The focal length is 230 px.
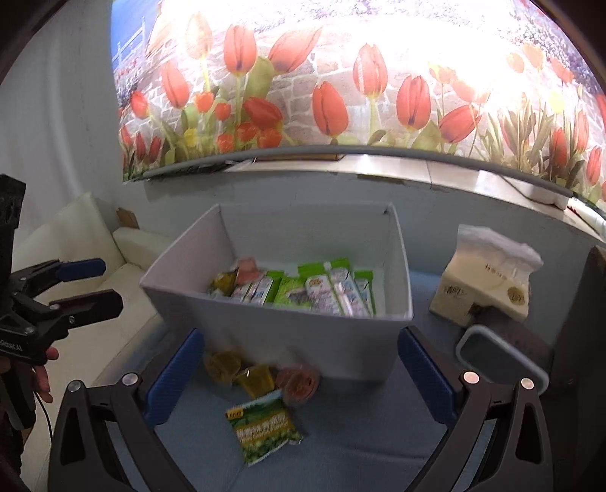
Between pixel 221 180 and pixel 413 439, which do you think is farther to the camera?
pixel 221 180

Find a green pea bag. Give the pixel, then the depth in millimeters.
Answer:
[263, 430], 182 millimeters

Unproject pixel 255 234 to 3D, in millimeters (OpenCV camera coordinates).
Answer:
(-74, -46, 397)

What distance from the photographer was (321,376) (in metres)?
0.245

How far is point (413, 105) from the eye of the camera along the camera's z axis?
0.918 feet

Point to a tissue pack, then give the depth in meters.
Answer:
(488, 272), 0.223 meters

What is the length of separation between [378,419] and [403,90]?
0.454 m

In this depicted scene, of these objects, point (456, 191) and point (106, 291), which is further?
point (456, 191)

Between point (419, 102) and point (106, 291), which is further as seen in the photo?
point (419, 102)

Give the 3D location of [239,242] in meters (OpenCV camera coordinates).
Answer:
(-0.109, -0.035, 0.419)

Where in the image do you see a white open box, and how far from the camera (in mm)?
(295, 340), 205 mm

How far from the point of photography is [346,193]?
439 millimetres

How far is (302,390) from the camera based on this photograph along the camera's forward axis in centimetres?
21.9

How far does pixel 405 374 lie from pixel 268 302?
0.682 ft

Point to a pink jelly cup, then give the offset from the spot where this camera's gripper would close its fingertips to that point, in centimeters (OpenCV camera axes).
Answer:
(247, 271), offset (-8.2, -2.1, 23.3)

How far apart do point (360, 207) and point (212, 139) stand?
0.364 meters

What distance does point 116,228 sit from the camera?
3.373 ft

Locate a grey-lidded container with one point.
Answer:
[500,359]

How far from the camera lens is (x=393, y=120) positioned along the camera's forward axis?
30.9 centimetres

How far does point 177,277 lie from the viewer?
295mm

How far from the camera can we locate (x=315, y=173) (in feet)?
1.461

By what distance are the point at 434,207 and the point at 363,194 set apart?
0.140m
